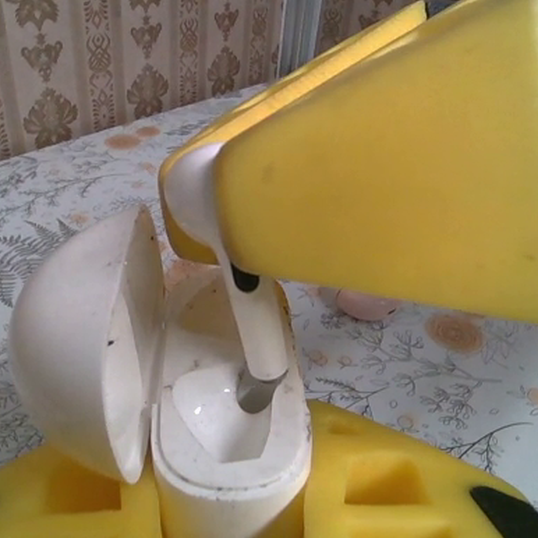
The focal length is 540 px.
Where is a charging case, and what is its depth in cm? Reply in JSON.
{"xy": [124, 364], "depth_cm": 6.3}
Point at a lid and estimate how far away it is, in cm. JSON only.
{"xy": [87, 318], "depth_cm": 6.2}
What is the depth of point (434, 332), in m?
0.388
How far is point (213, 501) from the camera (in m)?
0.060
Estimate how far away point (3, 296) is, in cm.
39.6
